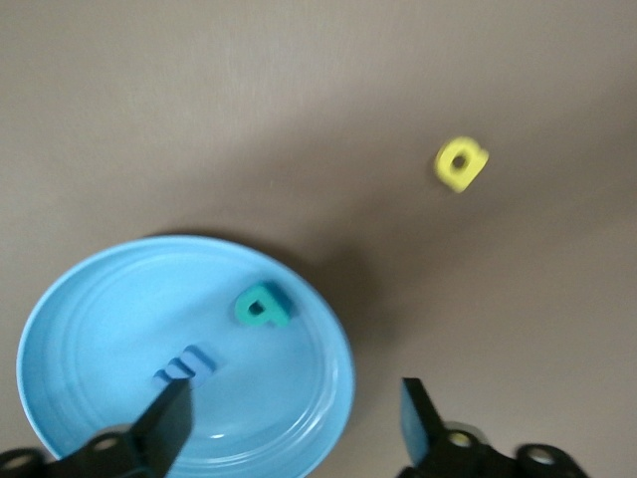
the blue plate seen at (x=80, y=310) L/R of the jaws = left
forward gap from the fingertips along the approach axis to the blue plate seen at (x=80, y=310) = 6.3 centimeters
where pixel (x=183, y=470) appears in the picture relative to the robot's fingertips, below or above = below
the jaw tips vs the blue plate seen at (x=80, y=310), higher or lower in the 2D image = lower
